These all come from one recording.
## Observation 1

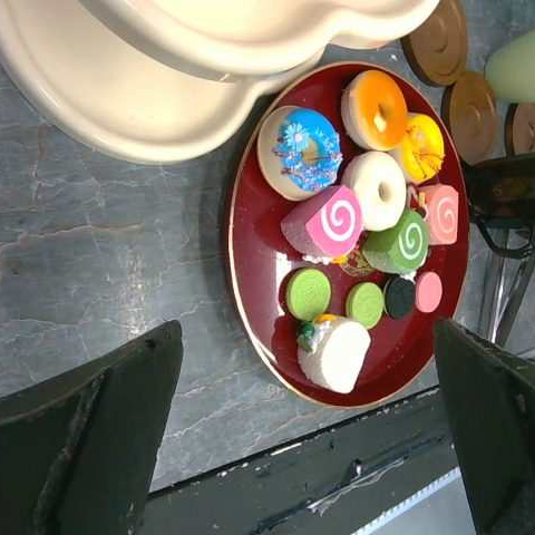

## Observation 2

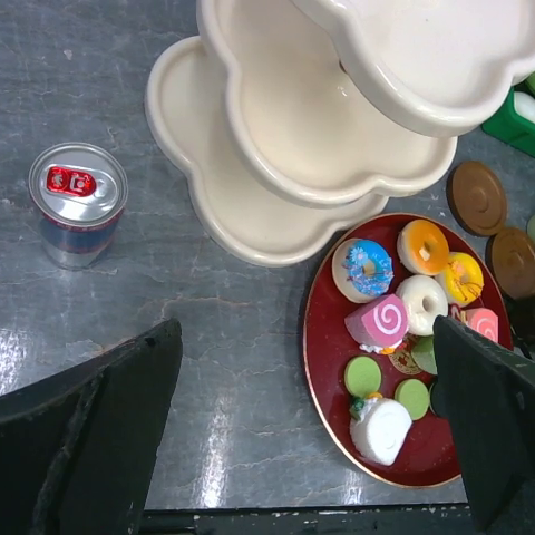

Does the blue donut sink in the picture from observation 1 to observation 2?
yes
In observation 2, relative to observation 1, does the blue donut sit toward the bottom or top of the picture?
bottom
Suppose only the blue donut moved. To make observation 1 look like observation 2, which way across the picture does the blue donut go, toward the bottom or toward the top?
toward the bottom
